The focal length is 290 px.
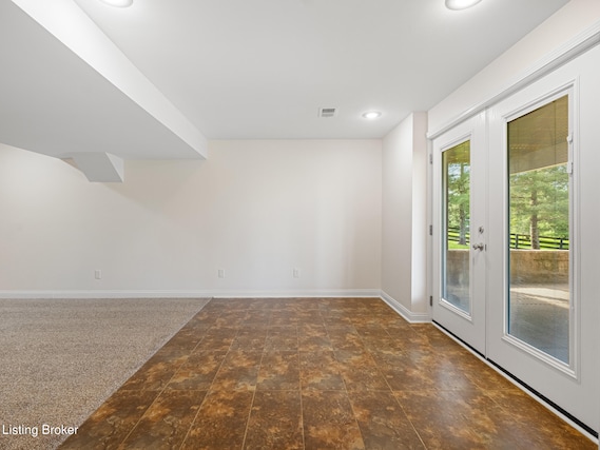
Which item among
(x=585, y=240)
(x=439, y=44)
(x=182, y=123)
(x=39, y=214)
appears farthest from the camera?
(x=39, y=214)

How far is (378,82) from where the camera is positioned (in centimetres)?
265

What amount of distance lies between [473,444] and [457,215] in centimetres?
197

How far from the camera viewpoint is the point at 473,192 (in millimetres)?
2558

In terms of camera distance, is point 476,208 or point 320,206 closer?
point 476,208

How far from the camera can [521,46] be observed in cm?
200

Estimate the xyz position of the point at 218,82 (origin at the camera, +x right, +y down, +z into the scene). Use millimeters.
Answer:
(-739, -1293, 2597)

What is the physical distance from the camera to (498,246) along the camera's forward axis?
2263 millimetres

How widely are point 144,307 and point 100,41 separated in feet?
10.7

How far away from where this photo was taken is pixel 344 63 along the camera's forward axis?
2314 millimetres

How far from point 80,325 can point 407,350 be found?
3577mm

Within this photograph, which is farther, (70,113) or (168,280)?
(168,280)

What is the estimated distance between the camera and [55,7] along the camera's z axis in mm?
1503

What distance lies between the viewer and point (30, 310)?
12.5ft

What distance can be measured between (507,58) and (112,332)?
4382mm

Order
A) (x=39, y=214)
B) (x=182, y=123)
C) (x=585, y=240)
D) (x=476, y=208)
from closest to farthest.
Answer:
(x=585, y=240) → (x=476, y=208) → (x=182, y=123) → (x=39, y=214)

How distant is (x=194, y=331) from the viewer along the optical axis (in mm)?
3098

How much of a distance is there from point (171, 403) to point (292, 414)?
79 centimetres

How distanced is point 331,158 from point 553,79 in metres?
2.91

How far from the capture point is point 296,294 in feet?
14.6

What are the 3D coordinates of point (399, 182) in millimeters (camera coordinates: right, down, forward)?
(1301, -554, 3780)

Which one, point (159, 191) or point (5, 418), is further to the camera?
point (159, 191)

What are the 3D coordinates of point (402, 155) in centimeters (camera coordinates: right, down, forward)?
(130, -89, 367)
